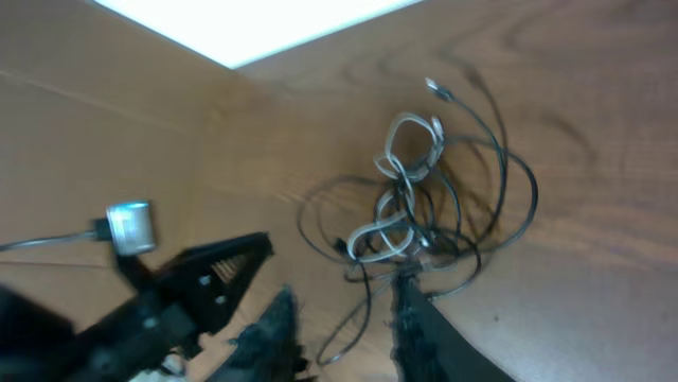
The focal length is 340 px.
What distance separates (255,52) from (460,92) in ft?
1.945

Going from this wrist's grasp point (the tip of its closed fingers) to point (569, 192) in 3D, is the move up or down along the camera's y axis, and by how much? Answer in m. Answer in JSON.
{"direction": "up", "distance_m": 0.032}

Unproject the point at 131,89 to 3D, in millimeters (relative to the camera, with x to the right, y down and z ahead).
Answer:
(-501, -245, 838)

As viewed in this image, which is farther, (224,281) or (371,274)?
(371,274)

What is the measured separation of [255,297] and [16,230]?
0.533m

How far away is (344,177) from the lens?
568 mm

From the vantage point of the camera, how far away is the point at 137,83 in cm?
84.6

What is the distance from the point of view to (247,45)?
2.734ft

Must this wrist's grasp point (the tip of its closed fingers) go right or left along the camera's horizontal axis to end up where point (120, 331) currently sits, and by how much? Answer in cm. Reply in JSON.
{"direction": "left", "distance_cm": 16.5}

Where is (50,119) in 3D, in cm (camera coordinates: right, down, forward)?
(-62.0, -15.2, 73.8)

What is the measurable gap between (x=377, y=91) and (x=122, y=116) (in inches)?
25.52

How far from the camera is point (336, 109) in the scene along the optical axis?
2.039 feet

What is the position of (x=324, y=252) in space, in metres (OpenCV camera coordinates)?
(-0.018, 0.103, 0.566)

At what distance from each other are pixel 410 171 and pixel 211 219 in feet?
1.952

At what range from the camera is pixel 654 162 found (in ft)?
0.980

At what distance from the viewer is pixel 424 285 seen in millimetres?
429

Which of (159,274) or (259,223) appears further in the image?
(259,223)

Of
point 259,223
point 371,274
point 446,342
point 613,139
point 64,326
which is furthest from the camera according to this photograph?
point 259,223

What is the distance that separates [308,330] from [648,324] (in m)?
0.423

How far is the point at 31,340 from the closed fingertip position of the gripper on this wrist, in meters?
0.245

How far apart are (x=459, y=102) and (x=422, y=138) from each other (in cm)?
6.6

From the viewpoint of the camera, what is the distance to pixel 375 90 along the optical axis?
561 millimetres

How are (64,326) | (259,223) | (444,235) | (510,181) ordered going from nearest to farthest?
(64,326)
(510,181)
(444,235)
(259,223)

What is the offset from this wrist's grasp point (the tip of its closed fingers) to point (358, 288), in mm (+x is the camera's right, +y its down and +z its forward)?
(33, 108, 405)

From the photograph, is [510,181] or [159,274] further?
[510,181]

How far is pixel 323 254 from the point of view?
56.5 cm

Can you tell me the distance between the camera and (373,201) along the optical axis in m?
0.515
